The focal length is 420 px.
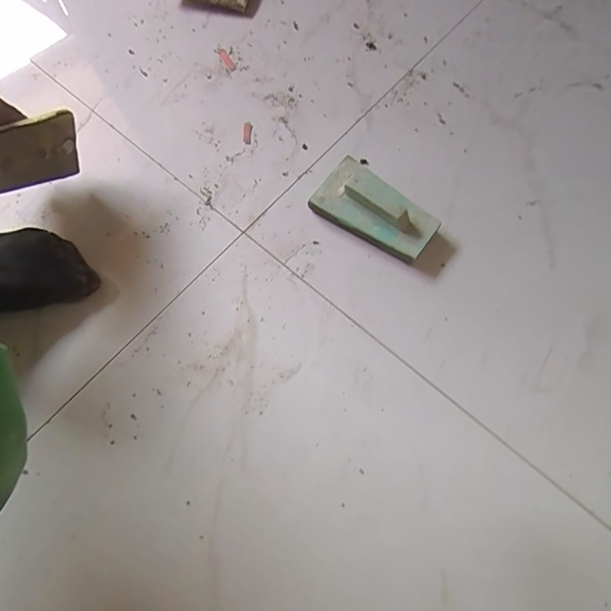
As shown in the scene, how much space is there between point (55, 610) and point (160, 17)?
0.781m

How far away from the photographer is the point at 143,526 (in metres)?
0.415

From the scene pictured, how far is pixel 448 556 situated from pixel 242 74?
2.197ft

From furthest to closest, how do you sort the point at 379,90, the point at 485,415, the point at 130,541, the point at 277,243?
the point at 379,90 > the point at 277,243 > the point at 485,415 > the point at 130,541

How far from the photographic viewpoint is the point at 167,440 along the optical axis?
44.1 cm

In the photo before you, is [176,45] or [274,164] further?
[176,45]

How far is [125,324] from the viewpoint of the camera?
486 mm

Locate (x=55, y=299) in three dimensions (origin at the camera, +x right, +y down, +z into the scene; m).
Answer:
(-0.282, -0.007, 0.473)

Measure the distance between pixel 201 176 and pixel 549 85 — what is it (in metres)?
0.552

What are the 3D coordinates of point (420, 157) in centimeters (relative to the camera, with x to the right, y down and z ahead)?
(16.1, -20.7, 58.9)

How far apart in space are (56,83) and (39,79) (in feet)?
0.100

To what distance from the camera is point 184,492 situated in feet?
1.395

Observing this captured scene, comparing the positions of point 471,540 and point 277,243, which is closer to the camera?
point 471,540

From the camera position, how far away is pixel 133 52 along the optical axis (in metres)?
0.626

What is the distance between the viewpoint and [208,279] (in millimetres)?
505

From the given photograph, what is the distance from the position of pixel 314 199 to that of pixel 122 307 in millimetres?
266

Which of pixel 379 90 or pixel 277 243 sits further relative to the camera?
pixel 379 90

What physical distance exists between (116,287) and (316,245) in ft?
0.810

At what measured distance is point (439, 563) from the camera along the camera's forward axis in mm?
415

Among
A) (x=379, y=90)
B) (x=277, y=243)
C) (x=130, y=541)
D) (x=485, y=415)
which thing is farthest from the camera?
(x=379, y=90)

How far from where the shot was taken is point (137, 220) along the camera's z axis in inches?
20.99

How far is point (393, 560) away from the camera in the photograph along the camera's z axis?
1.362ft

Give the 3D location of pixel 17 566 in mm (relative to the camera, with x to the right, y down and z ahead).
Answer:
(-271, 246, 396)
